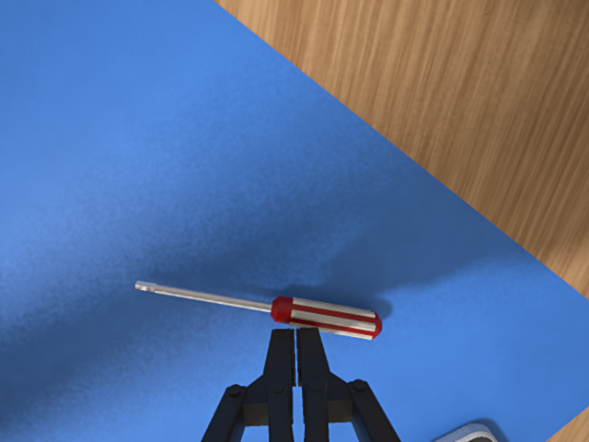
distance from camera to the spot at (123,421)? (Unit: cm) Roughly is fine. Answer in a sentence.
The camera's distance to the spot at (123,421) comes out to 18 cm.
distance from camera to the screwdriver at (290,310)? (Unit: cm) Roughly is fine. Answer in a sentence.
The camera's distance to the screwdriver at (290,310) comes out to 14 cm.
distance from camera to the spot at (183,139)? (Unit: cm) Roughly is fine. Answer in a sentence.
The camera's distance to the spot at (183,139) comes out to 13 cm.
